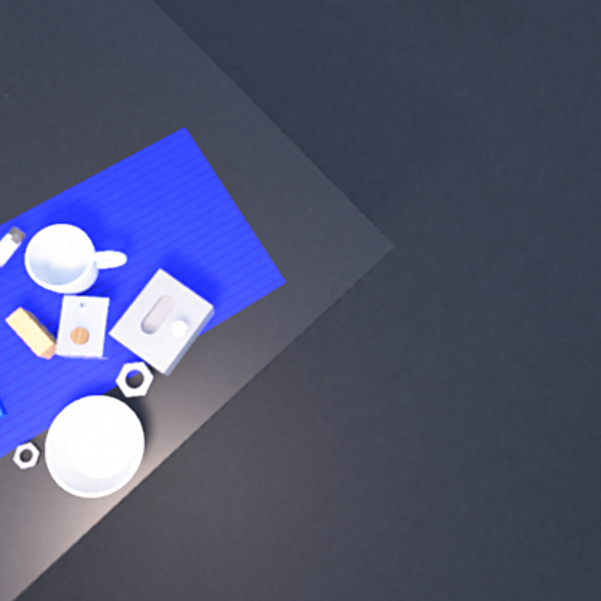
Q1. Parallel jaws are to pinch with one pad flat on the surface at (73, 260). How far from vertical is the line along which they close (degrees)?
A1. 0

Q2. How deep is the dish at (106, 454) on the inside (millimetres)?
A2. 38

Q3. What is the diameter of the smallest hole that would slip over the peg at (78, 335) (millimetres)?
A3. 21

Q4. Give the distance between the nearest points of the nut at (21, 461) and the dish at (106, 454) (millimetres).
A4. 25

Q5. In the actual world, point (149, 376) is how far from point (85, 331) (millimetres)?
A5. 96

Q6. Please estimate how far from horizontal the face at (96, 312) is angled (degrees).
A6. 0

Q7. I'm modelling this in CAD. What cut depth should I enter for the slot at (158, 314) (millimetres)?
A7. 12

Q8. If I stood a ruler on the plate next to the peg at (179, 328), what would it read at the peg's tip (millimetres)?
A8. 13

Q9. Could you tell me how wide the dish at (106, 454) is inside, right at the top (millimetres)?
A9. 105

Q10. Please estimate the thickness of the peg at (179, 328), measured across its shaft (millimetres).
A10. 18

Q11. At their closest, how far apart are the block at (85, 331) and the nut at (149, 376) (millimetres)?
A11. 24

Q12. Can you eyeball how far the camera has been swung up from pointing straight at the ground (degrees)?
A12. 13

